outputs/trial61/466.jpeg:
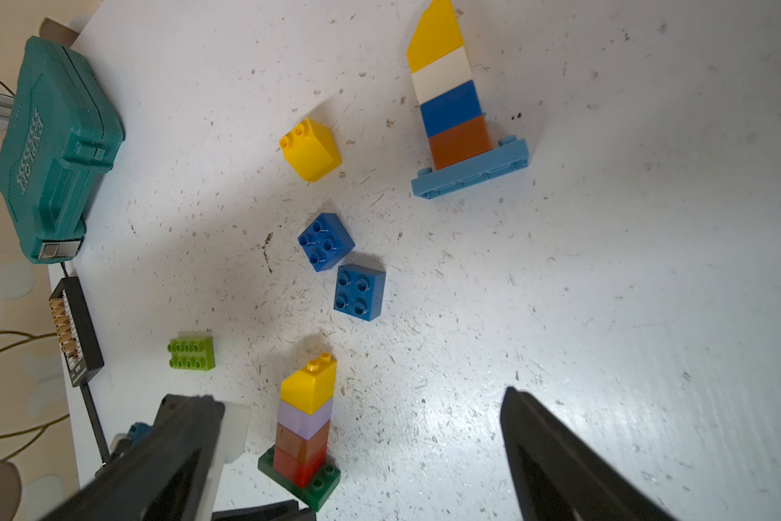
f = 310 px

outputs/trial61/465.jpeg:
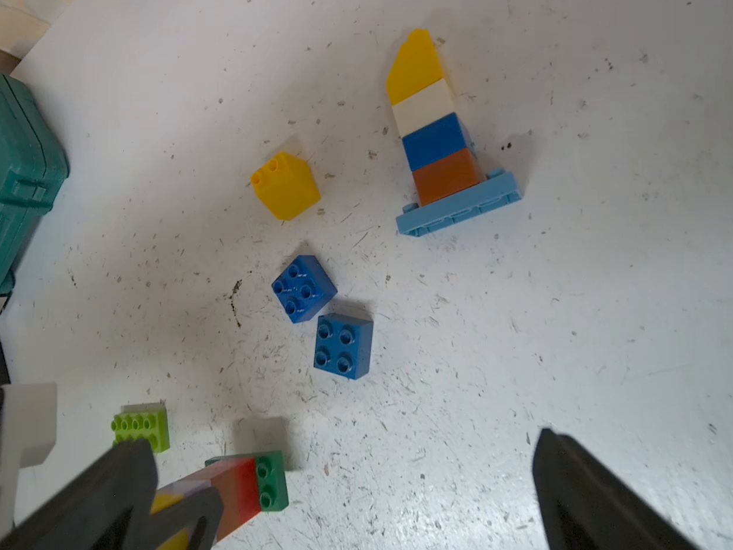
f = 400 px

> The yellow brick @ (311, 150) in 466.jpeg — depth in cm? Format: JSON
{"result_cm": 23.5}
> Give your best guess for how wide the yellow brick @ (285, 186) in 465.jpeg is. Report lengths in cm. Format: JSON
{"result_cm": 4.0}
